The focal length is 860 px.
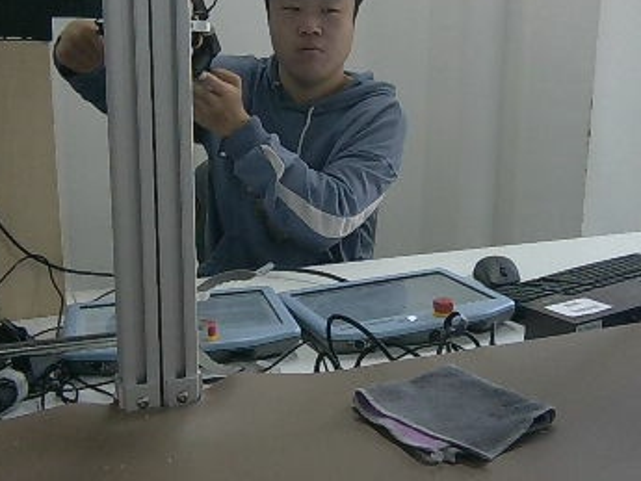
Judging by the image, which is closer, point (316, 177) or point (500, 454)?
point (500, 454)

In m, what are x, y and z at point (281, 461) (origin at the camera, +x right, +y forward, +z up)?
(-0.029, 0.640, -0.163)

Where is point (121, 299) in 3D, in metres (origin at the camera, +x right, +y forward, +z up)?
(-0.157, 0.689, -0.047)

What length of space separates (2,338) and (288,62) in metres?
0.724

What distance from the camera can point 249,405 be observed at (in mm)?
735

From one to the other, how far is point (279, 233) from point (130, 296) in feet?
2.651

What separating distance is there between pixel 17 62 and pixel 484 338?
74.1cm

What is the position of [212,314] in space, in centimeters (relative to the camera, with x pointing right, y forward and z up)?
(-14.6, 118.2, -10.1)

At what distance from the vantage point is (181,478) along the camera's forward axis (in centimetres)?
61.7

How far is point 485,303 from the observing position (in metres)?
1.227

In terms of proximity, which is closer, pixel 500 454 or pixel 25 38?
pixel 500 454

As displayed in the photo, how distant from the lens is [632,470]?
2.068ft

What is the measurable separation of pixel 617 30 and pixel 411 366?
182.2cm

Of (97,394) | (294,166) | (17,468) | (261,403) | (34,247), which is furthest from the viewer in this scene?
(294,166)

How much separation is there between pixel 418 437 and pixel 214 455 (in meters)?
0.156

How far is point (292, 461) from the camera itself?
2.099 feet

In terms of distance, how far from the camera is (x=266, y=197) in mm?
1384

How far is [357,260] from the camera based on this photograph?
5.347 feet

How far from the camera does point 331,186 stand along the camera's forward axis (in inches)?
56.20

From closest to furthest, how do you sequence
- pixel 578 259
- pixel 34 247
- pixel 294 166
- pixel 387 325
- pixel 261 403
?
pixel 261 403 < pixel 387 325 < pixel 34 247 < pixel 294 166 < pixel 578 259

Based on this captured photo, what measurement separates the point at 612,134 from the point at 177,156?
1.977 meters

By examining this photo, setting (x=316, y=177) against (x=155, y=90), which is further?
(x=316, y=177)

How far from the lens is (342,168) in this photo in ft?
4.863
